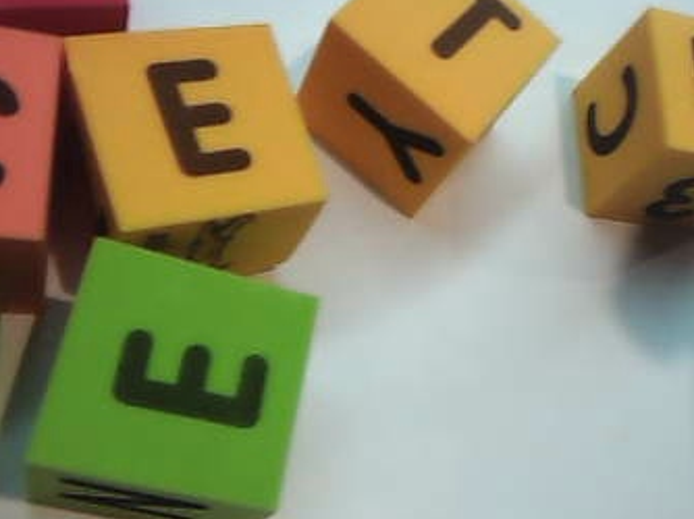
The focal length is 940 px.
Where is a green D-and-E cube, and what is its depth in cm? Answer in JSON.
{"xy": [173, 391], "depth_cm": 20.0}
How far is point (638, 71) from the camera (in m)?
0.297
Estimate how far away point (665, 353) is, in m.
0.313
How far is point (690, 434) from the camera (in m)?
0.306
